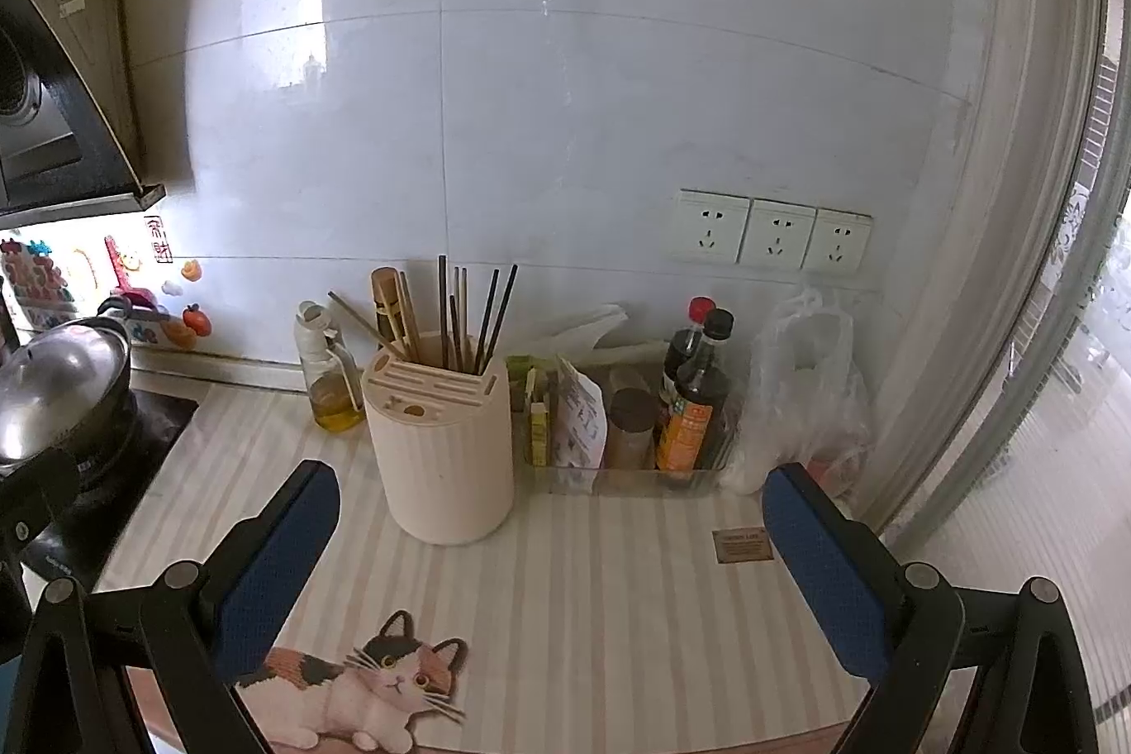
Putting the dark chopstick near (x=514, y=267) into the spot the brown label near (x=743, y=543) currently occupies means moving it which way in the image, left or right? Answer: right
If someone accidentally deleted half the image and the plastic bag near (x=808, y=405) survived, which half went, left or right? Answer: left
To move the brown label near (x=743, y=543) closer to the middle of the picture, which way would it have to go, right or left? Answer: left
